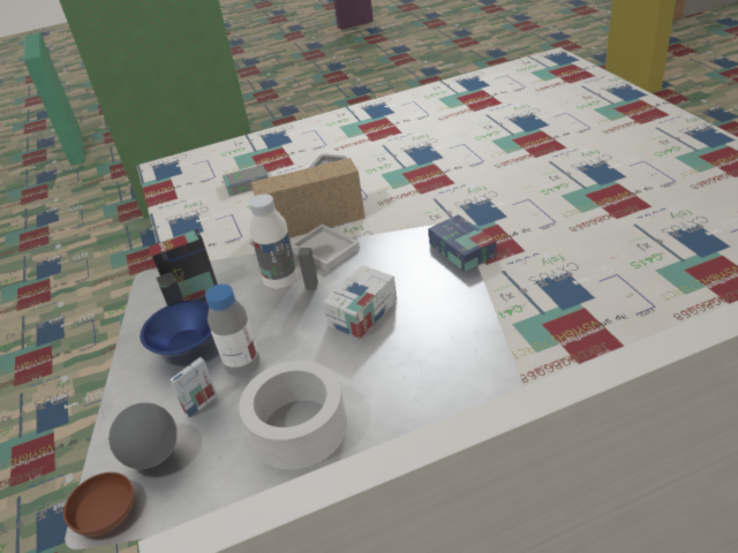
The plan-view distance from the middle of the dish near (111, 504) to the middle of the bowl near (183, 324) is 23 centimetres.
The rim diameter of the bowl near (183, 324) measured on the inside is 9 centimetres.
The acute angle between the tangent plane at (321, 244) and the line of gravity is 90 degrees.
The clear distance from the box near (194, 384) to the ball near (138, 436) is 2 centimetres.
